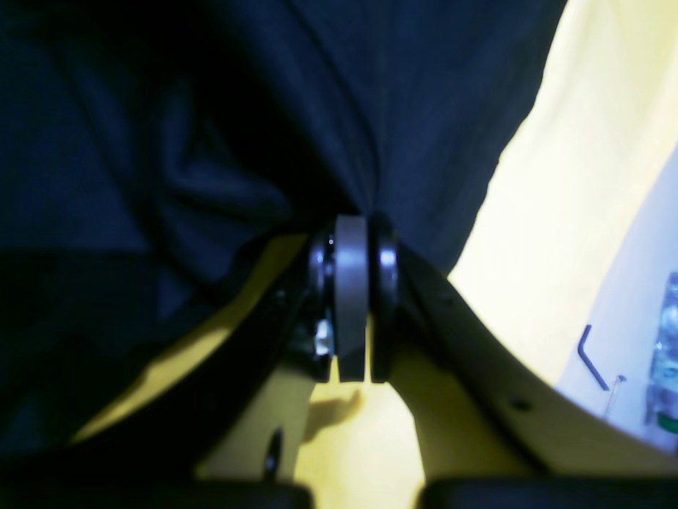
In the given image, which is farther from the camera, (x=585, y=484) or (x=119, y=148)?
(x=119, y=148)

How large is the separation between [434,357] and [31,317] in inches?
4.75

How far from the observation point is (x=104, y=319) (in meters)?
0.129

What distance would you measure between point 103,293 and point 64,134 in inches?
1.90

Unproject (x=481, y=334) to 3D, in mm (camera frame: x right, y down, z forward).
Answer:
(26, 14, 71)

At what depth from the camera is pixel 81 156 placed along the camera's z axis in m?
0.124

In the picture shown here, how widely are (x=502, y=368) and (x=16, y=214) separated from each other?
13.4 centimetres

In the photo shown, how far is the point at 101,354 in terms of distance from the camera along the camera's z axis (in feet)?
0.424

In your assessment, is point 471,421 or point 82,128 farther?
point 82,128

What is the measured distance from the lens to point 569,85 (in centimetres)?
24.2

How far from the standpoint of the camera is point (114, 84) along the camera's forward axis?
123mm

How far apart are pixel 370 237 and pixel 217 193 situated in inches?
2.12

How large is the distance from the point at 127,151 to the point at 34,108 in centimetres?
2.5

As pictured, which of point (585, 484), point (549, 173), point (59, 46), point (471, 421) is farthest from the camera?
point (549, 173)

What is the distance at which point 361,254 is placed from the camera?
0.094 meters

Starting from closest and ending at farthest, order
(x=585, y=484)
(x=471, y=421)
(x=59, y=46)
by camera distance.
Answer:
(x=585, y=484) → (x=471, y=421) → (x=59, y=46)

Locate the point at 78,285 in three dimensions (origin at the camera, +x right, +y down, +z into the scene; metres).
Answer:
(-0.079, 0.010, 0.127)

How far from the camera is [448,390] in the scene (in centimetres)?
6.6

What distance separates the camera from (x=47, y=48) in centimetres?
11.5

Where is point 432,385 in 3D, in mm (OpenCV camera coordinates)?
(17, 24, 73)

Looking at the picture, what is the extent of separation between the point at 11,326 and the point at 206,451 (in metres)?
0.109

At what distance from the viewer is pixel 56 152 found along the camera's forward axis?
0.121m

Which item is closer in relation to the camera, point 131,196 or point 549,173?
point 131,196
